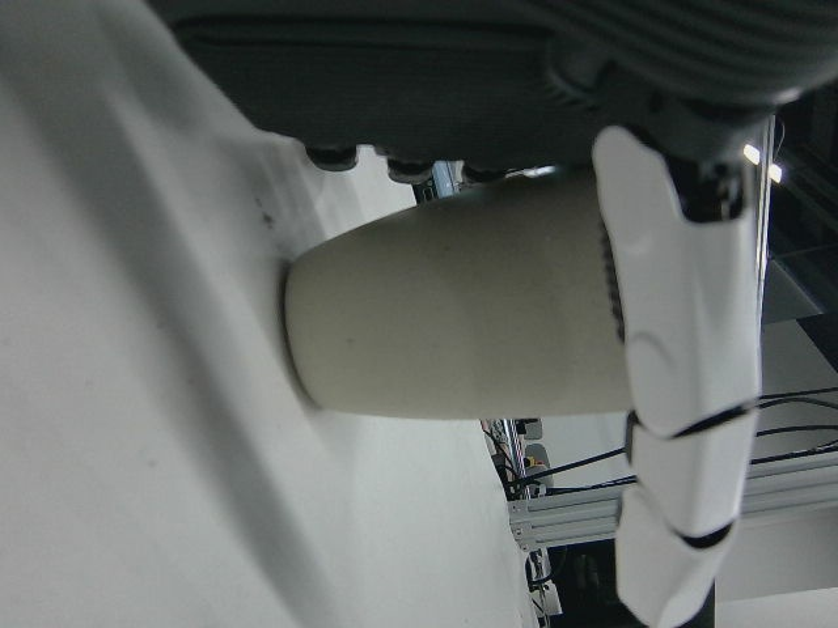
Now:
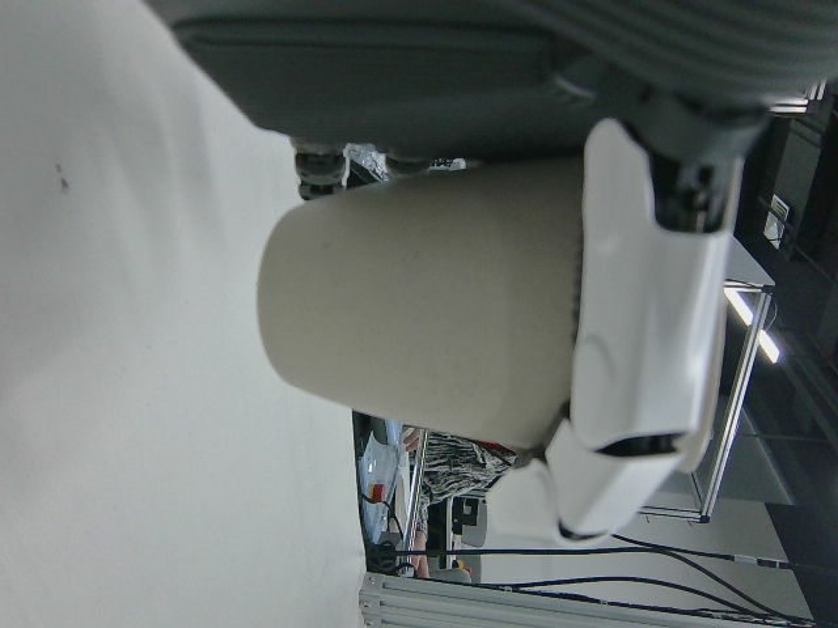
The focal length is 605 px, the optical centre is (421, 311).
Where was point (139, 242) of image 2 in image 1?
hidden
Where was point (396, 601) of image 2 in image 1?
[542, 520]
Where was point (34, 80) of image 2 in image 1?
[212, 105]
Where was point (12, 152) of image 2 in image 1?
[227, 200]
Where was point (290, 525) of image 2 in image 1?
[465, 487]
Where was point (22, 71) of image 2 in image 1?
[202, 97]
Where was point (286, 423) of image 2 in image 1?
hidden
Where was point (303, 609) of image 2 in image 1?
[490, 558]
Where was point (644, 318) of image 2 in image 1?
moved
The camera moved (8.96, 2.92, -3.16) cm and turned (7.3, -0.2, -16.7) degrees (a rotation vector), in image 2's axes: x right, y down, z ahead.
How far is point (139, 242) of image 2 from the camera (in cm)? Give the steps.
Same point in image 1: hidden, so can't triangulate
Depth ≈ 26.4 cm
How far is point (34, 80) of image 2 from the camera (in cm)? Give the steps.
Same point in image 1: (212, 105)
Lens distortion: small
With the camera's turn undone = (212, 105) rotated by (-7.3, 0.2, 16.7) degrees = (277, 139)
Disparity in x = 277 − 34 = 243 px
Pixels from centre = 277 − 421 = -144 px
Depth = (focal length × move right − pixels from centre × move ahead) / disparity = (605 × 8.96 − (-144) × (-3.16)) / 243 = (5420.8 − 455.04) / 243 = 4965.76 / 243 = 20.4 cm
